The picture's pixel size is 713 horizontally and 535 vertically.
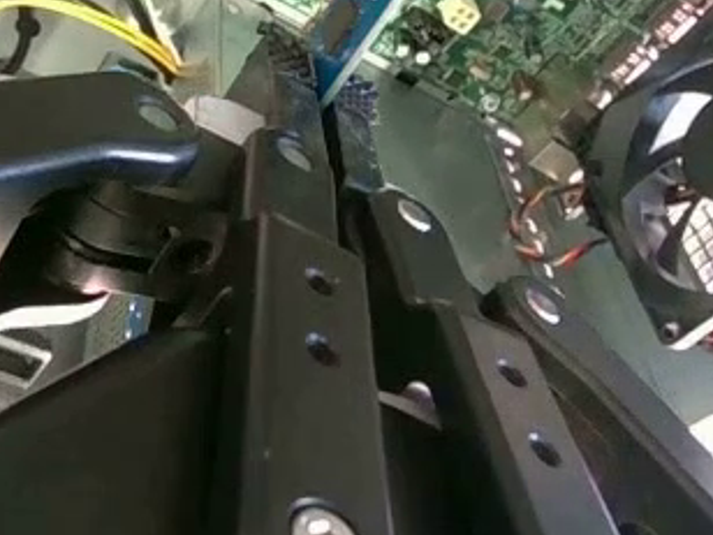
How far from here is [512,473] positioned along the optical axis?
0.08m

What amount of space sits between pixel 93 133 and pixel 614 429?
67mm

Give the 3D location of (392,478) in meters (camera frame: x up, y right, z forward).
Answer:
(-0.019, 0.003, 0.087)

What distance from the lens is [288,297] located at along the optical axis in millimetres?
89

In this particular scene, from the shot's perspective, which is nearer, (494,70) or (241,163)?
(241,163)

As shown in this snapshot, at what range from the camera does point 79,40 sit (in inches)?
13.47

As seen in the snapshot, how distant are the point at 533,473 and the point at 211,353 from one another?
1.20 inches

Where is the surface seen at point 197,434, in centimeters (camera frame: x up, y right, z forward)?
(-1.4, -1.4, 7.9)

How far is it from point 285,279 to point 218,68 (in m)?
0.22

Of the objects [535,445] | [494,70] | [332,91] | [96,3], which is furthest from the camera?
[494,70]

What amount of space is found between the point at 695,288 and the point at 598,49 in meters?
0.13

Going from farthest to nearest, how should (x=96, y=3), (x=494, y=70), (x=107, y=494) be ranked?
(x=494, y=70), (x=96, y=3), (x=107, y=494)

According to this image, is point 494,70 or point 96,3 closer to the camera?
point 96,3

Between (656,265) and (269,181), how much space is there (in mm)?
197

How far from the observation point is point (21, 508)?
0.211ft

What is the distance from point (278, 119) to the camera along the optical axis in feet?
0.44

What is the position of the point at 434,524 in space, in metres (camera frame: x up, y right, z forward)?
(-0.022, 0.006, 0.084)

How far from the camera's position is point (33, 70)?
1.148 feet

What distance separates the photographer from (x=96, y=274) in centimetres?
11.0

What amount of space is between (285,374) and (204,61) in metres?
0.25

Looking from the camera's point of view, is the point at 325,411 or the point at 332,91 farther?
the point at 332,91

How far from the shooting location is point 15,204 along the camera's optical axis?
0.09 meters

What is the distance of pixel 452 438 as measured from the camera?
0.09 meters
